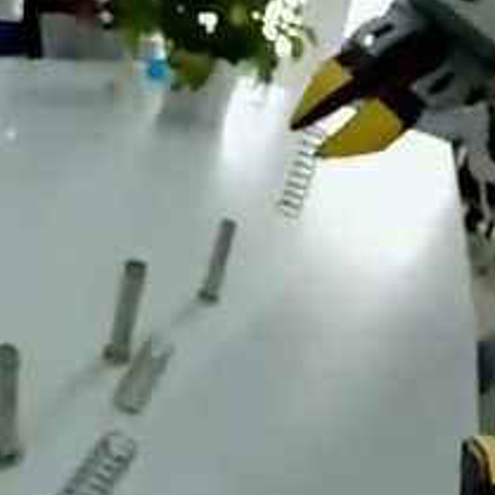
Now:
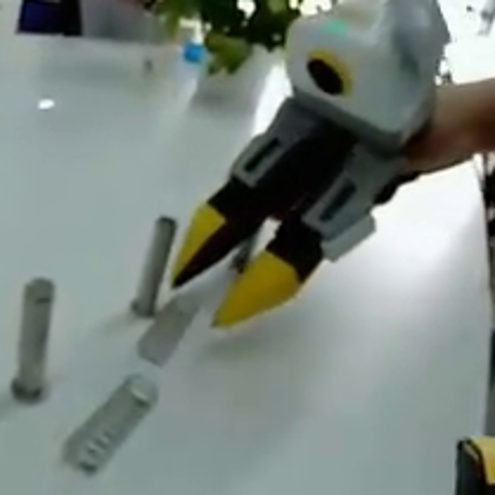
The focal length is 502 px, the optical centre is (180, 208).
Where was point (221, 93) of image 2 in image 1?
[186, 111]
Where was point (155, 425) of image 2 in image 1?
[137, 477]
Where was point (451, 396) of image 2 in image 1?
[442, 407]
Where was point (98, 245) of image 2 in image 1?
[66, 285]
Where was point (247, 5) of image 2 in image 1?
[209, 19]
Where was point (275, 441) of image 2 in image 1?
[263, 486]
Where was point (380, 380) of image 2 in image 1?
[367, 409]
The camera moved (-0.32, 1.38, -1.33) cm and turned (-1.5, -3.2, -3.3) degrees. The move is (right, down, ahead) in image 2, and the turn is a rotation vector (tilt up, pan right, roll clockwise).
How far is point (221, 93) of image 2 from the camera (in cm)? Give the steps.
Same point in image 1: (186, 111)
Lens distortion: small
Corrected for the turn = (186, 111) rotated by (1.5, 3.2, 3.3) degrees = (220, 98)
Parallax in y = 98 - 93 = 5 px, too small to triangulate
Depth by eye ≈ 91.5 cm
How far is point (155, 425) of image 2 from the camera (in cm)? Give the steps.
Same point in image 1: (137, 477)
Lens distortion: too large to triangulate
Depth by eye ≈ 20.8 cm
